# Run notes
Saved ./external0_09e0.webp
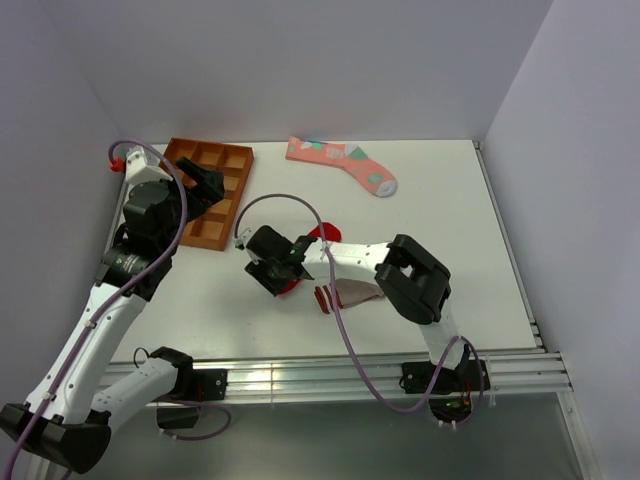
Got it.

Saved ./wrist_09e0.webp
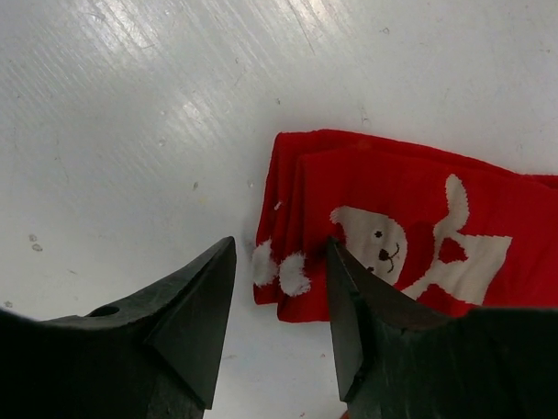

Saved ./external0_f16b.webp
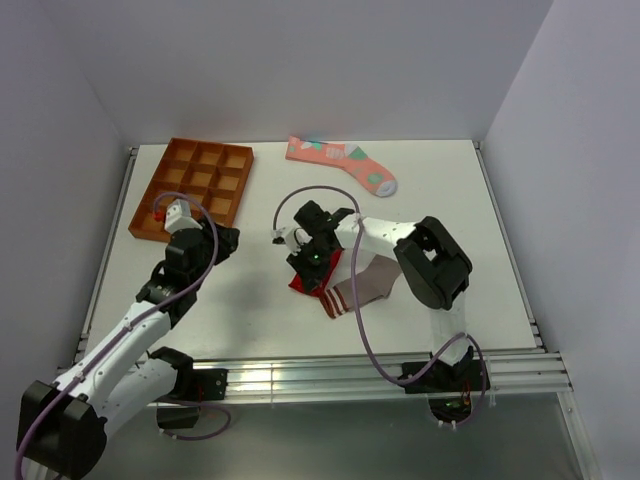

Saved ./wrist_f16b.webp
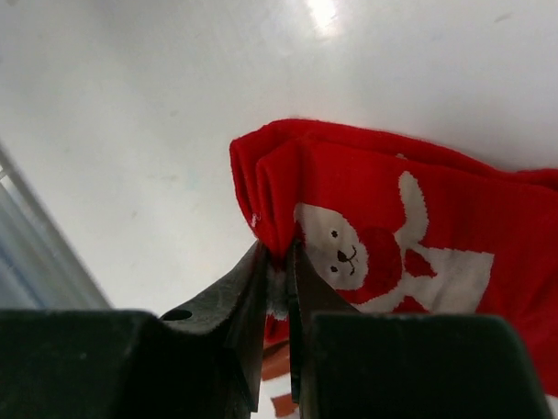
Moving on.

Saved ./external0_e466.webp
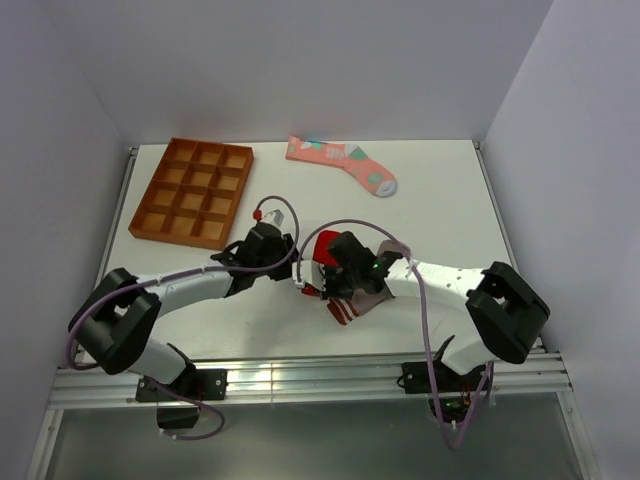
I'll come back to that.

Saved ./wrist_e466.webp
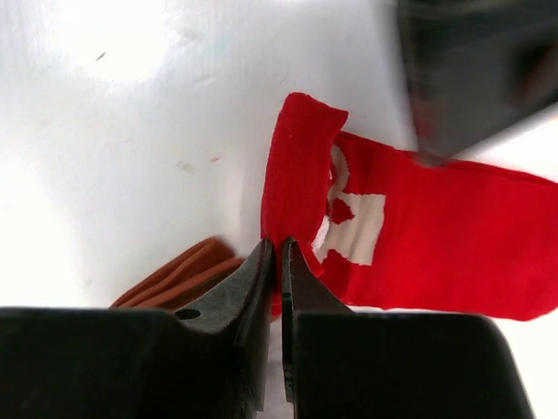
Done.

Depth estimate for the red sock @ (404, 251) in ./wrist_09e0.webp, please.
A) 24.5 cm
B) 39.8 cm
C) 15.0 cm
C
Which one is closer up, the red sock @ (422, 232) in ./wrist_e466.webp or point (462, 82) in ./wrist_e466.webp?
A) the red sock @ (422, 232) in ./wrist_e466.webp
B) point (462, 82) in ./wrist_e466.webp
B
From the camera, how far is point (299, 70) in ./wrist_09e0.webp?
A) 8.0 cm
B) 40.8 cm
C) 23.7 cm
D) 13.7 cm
D
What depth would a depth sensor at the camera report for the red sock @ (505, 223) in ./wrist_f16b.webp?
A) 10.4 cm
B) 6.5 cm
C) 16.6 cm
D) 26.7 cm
A
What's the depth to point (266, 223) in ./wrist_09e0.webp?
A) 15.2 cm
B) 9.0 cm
A
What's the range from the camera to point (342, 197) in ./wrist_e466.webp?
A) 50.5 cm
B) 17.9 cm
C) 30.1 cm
B
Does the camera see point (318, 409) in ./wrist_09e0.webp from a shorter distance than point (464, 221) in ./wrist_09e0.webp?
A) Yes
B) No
B
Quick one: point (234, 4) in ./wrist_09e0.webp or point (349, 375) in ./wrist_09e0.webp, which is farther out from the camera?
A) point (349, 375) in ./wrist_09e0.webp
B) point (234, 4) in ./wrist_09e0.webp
B
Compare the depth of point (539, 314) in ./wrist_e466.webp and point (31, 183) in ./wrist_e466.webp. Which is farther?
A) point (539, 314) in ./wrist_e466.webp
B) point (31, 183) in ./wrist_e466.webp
A
